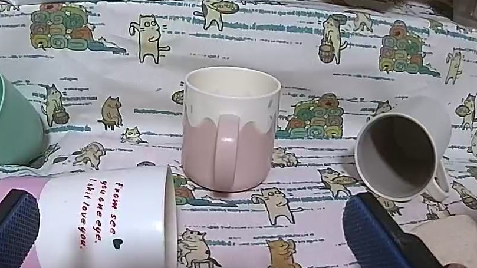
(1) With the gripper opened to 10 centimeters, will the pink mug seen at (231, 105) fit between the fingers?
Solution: yes
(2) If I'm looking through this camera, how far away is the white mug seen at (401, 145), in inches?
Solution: 13.2
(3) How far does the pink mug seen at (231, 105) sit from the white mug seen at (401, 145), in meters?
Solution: 0.209
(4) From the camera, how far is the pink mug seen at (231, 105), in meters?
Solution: 0.274
